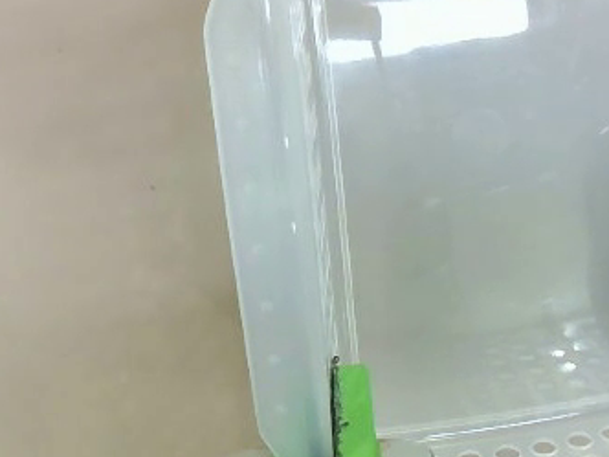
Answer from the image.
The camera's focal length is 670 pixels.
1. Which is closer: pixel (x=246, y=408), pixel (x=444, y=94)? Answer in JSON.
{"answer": "pixel (x=444, y=94)"}
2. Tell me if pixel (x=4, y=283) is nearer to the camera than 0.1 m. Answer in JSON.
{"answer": false}
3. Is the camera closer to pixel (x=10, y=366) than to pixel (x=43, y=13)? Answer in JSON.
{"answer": false}
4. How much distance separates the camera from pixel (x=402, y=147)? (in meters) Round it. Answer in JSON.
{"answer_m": 0.19}
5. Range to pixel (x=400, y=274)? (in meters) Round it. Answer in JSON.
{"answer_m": 0.20}
